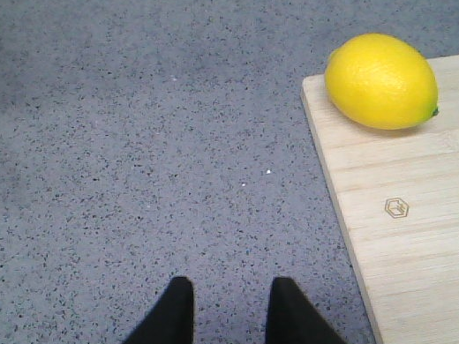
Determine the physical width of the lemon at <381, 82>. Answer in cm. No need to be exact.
Approx. 8 cm.

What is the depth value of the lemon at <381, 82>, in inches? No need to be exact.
Approx. 12 in.

